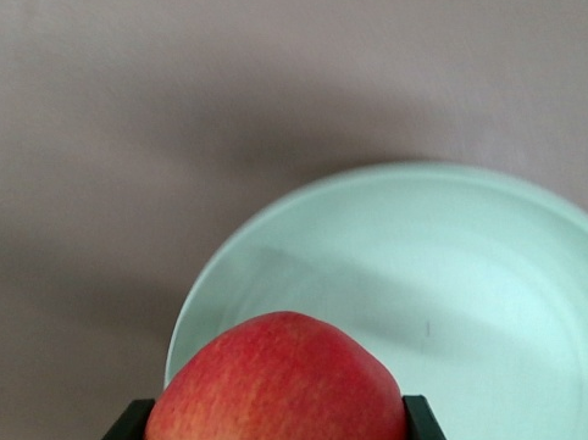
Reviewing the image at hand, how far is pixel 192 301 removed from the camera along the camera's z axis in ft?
0.717

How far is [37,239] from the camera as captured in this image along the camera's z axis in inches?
9.79

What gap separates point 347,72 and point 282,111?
0.033m

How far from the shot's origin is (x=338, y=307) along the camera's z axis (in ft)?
0.720

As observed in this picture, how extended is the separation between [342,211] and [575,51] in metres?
0.115

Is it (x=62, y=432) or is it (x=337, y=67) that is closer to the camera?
(x=337, y=67)

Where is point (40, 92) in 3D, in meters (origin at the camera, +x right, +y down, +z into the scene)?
(-0.123, -0.062, 0.235)

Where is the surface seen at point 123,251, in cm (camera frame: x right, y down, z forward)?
(-8.6, 1.6, 24.1)

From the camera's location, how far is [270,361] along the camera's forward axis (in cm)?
12.6

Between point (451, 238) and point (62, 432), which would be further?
point (62, 432)

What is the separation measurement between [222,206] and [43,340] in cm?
13.0

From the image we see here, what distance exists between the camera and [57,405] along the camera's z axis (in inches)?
10.38

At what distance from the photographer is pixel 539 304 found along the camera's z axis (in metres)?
0.201

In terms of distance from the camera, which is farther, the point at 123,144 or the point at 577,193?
the point at 123,144

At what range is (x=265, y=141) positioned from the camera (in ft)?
0.716

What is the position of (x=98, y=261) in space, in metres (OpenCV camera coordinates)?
(-0.100, 0.021, 0.244)

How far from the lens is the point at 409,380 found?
8.62 inches

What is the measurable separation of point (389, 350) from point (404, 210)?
0.220 feet

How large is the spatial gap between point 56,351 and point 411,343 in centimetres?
19.0

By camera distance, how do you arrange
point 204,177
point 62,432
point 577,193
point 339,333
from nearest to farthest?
point 339,333 → point 577,193 → point 204,177 → point 62,432

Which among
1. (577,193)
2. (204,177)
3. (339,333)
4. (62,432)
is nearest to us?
(339,333)

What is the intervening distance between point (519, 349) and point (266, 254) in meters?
0.122

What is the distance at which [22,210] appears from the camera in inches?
9.74
